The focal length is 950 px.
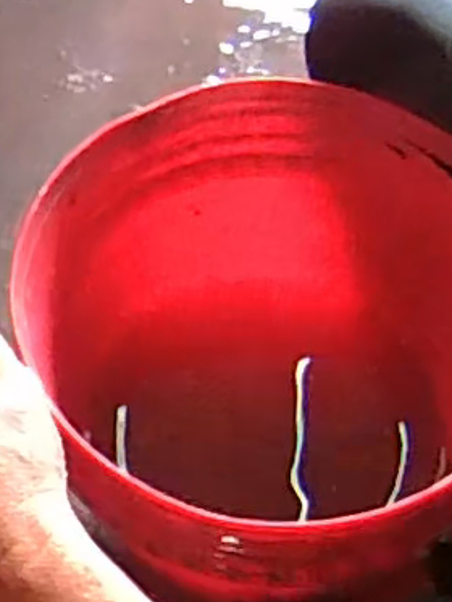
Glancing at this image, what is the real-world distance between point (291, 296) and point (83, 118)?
0.465 meters

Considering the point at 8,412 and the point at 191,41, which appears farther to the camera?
the point at 191,41

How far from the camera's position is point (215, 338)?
32.63 inches

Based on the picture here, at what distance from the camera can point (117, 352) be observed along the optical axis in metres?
0.821

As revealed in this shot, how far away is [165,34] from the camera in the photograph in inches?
46.25

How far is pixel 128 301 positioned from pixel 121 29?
1.615 feet

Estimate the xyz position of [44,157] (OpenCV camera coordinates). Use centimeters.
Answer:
(-21.5, -17.1, 111.1)

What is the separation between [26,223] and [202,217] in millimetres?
193

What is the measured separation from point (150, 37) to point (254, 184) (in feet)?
1.745

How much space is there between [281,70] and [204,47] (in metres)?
0.102

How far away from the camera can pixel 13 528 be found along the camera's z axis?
1.086 feet

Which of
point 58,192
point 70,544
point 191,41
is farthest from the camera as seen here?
point 191,41

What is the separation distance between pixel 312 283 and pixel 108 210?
198 mm

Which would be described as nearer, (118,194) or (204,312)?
(118,194)

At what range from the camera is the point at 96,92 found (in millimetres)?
1145

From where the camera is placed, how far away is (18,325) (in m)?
0.544

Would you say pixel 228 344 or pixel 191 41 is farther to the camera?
pixel 191 41

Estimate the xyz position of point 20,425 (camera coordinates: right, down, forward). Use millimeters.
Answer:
(-79, 47, 357)

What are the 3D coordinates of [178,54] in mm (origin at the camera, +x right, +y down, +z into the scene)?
(-60, -309, 1187)

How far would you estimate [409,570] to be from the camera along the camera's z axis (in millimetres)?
597

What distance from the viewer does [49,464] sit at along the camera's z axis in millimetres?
355

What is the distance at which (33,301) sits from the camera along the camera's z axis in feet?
1.823

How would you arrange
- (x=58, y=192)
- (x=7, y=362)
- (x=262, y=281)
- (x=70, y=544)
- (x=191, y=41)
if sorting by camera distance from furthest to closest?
(x=191, y=41), (x=262, y=281), (x=58, y=192), (x=7, y=362), (x=70, y=544)
